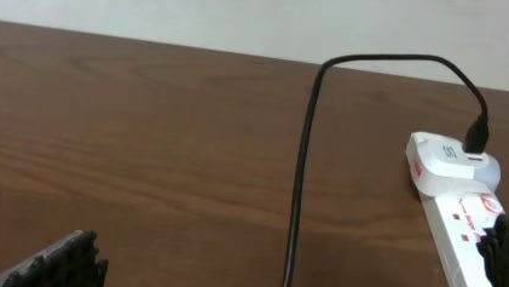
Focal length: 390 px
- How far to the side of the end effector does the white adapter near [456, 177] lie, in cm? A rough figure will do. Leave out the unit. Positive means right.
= +14
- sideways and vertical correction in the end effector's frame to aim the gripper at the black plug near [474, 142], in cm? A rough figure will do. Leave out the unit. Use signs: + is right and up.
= (+16, -9)
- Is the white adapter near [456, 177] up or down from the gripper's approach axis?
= down
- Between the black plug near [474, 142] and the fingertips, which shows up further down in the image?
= the fingertips
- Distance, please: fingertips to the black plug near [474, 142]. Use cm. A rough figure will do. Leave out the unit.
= 29
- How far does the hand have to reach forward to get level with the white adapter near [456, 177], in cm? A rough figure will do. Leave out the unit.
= 20
